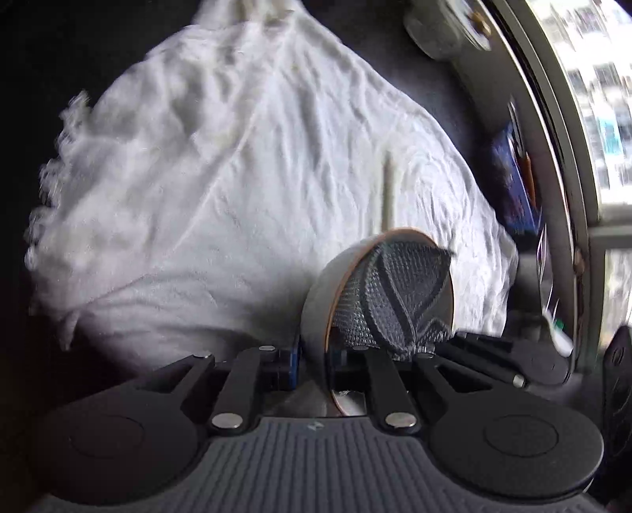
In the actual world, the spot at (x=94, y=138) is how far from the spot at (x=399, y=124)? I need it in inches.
9.8
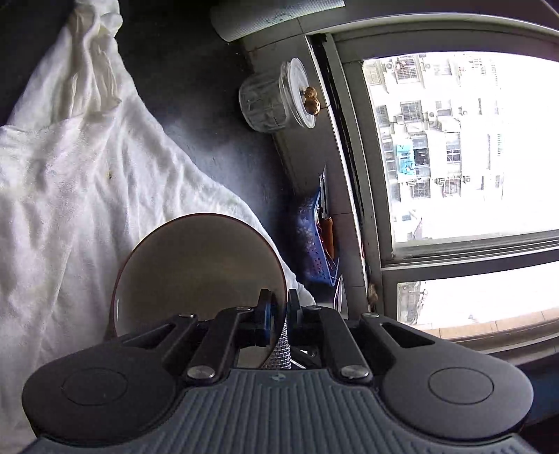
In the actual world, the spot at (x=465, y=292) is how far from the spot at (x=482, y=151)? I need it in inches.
22.5
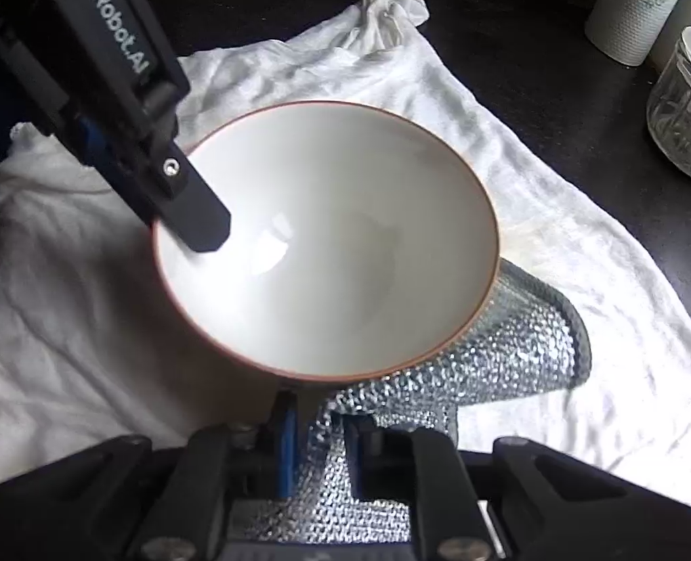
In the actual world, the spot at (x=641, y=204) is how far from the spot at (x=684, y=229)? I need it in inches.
1.5
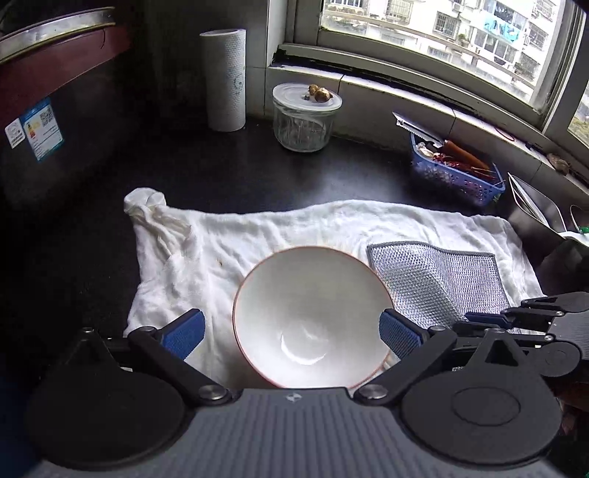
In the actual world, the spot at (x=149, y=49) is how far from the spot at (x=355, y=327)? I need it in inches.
20.6
